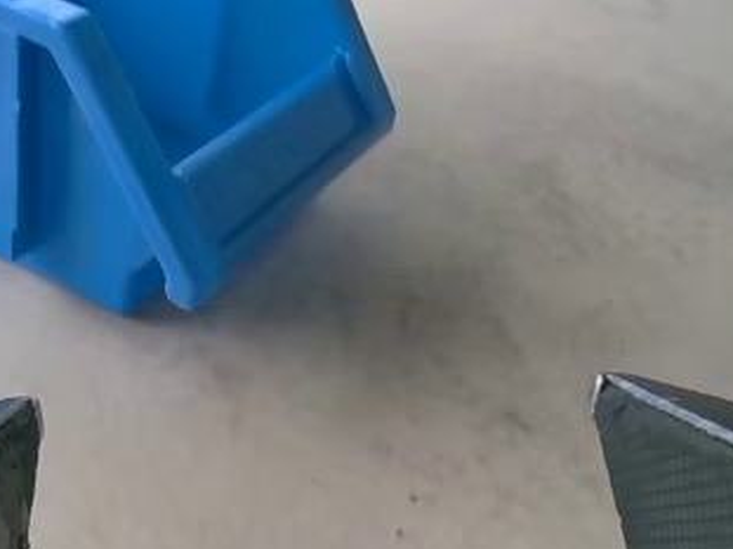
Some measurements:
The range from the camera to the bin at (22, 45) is 185 mm.
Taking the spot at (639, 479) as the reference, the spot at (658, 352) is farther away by 170 mm.
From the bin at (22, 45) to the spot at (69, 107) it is 16 mm.
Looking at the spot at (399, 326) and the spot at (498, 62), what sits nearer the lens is the spot at (399, 326).
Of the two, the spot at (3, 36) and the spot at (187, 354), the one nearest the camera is the spot at (3, 36).
